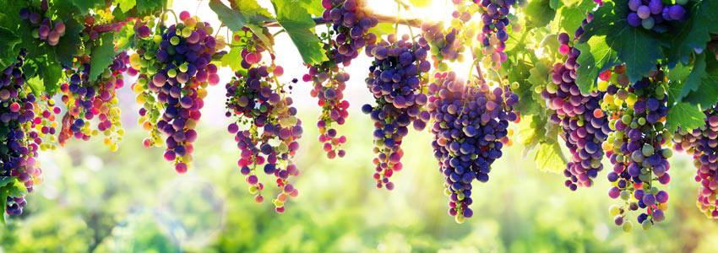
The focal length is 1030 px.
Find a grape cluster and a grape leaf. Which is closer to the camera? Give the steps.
Grape cluster: pixel (638, 147), depth ~ 109.0 cm
Grape leaf: pixel (542, 143), depth ~ 130.9 cm
Comparison: 109.0 < 130.9
Closer: grape cluster
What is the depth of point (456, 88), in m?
1.151
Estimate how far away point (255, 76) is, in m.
1.185
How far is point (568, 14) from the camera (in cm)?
113.9
